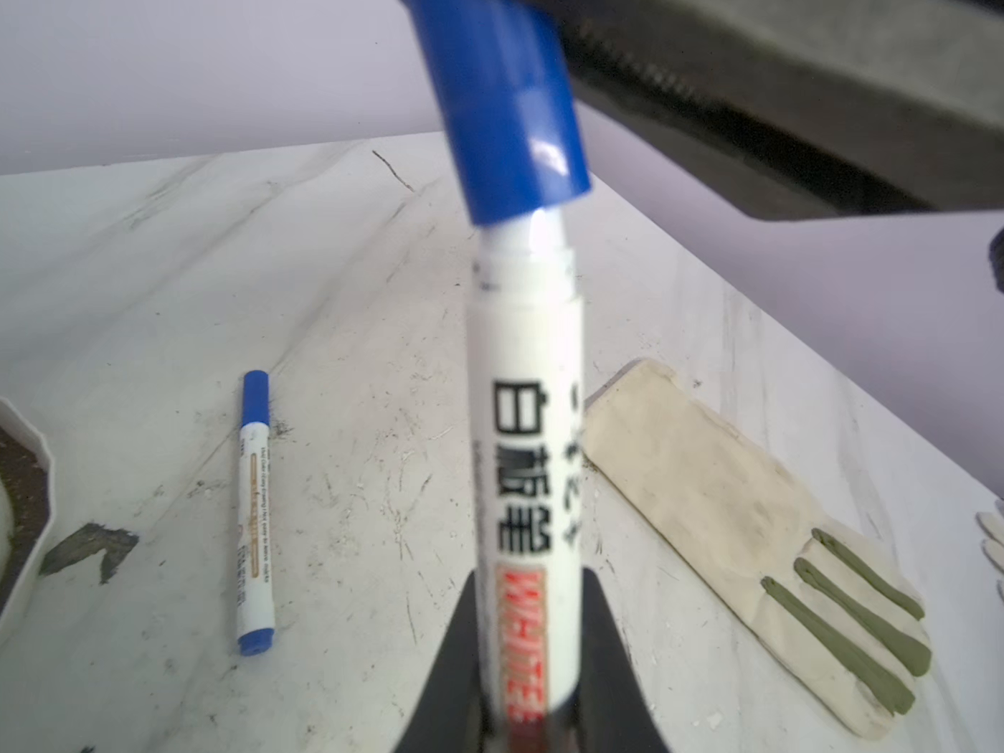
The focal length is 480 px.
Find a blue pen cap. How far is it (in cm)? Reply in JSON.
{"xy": [492, 49], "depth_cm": 4.4}
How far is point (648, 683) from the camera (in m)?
0.252
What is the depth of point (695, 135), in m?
0.069
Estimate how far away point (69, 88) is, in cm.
34.1
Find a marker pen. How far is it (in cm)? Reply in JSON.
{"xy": [253, 472], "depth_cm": 24.2}
